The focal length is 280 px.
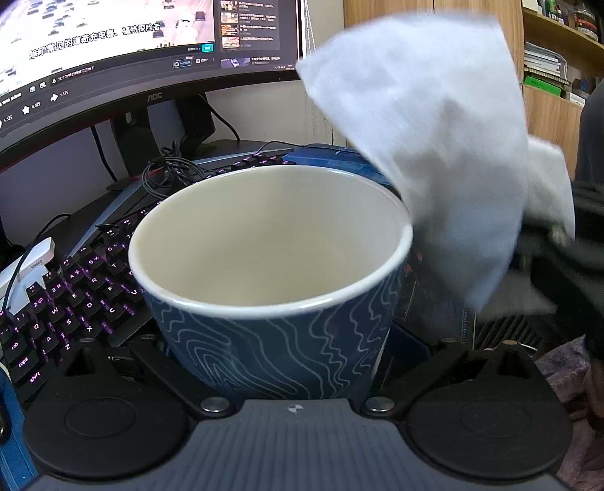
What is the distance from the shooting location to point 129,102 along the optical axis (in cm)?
25.6

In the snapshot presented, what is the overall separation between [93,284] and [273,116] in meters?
0.722

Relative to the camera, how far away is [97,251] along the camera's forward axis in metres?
0.178

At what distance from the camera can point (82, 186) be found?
34.5cm

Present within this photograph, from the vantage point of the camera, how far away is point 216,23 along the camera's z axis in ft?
0.954

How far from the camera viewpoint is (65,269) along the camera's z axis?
155mm

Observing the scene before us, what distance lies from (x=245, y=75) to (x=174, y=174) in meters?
0.196

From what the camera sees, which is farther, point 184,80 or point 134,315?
point 184,80

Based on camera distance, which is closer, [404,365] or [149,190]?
[404,365]

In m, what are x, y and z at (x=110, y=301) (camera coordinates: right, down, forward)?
(-0.116, 0.030, 0.140)

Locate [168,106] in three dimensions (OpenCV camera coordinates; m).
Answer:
(-0.253, -0.275, 0.436)

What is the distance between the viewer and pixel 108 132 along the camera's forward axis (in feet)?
1.139

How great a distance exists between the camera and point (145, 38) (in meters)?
0.228

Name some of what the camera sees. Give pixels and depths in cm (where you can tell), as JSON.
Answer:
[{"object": "paper towel", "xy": [434, 151]}, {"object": "keyboard", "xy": [72, 298], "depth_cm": 13.6}, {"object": "blue cup", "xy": [279, 302]}]

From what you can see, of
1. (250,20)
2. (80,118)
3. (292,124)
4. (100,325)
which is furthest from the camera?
(292,124)

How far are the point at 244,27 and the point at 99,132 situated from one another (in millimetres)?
282

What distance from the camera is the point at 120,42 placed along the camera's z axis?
208 millimetres

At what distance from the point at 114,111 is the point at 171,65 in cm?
9.7
